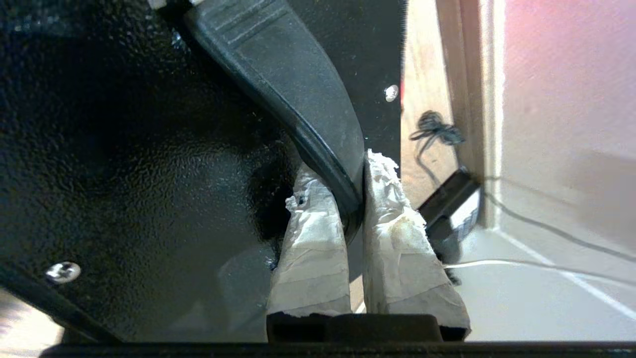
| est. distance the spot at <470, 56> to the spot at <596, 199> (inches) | 10.6 |
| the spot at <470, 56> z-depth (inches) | 16.2 |
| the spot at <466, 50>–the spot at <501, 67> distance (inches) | 1.9 |
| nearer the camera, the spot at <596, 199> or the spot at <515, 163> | spot at <596, 199> |
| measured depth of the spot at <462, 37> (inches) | 15.7 |
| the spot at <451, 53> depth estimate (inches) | 16.7 |
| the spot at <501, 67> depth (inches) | 15.4 |
